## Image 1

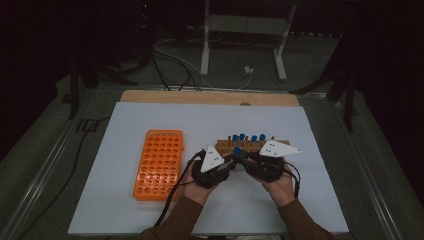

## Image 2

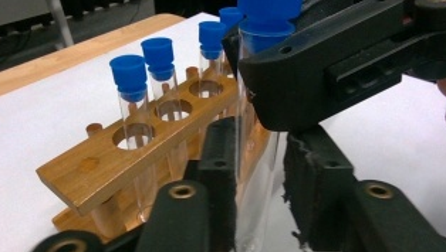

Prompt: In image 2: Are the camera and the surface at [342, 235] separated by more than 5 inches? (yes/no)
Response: No

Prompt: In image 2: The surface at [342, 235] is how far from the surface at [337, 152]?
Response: Approx. 0.8 inches

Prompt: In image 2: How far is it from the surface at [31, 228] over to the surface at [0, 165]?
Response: Approx. 3.2 inches

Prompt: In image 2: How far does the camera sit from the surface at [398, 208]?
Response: Approx. 2.5 inches

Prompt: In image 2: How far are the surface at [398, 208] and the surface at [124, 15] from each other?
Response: Approx. 96.8 inches

